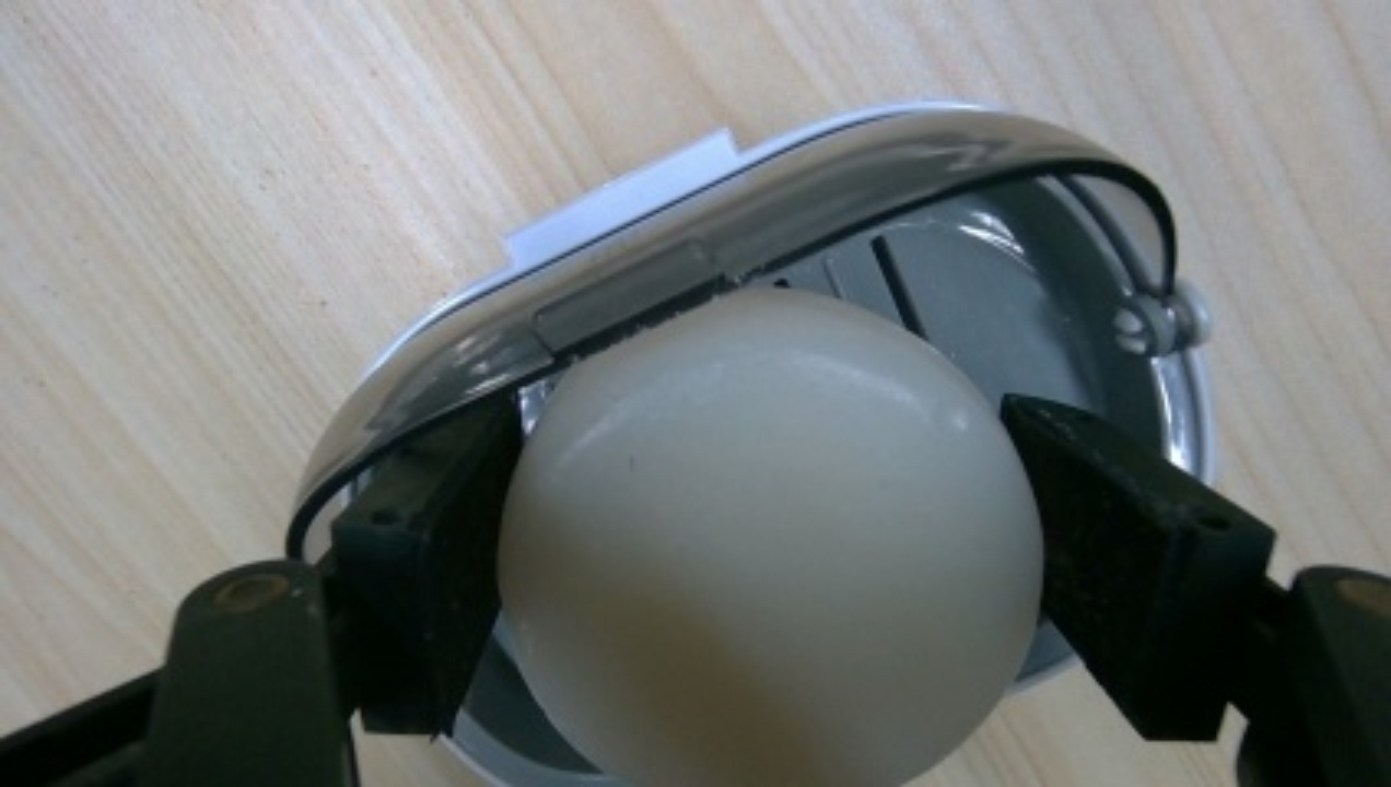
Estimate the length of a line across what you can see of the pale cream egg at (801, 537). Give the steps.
Physical span ≈ 6.1 cm
Edges: (503, 537), (1041, 537)
Span in pixels = 1041 − 503 = 538 px
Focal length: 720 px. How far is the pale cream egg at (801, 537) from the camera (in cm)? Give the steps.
Distance from the camera = focal length × physical span ÷ span in pixels = 720 × 6.1 ÷ 538 = 8.2 cm
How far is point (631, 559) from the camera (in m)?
0.077
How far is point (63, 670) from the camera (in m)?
0.170
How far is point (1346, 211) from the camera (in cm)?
13.7
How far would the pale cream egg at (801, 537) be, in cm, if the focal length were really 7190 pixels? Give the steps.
Distance from the camera = focal length × physical span ÷ span in pixels = 7190 × 6.1 ÷ 538 = 81.5 cm
